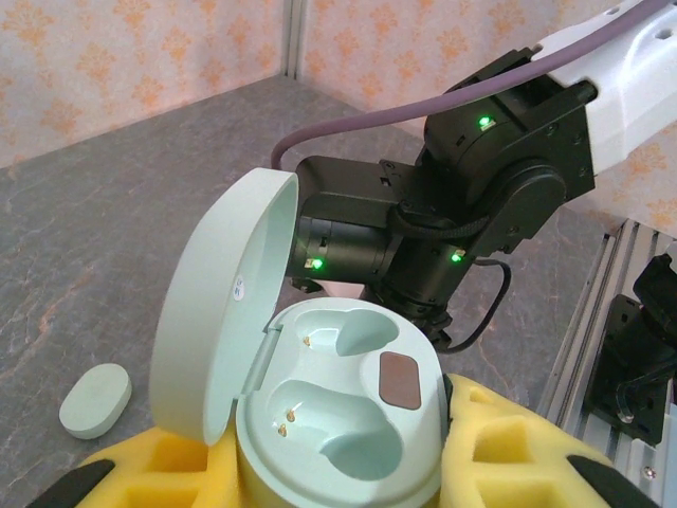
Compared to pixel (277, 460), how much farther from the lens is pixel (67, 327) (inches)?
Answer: 13.3
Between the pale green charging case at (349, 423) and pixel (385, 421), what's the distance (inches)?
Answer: 0.3
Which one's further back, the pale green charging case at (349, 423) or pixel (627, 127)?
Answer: pixel (627, 127)
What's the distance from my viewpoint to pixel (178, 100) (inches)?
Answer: 29.4
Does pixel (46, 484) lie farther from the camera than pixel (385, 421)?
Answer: Yes
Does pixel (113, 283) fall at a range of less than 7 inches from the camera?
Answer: No
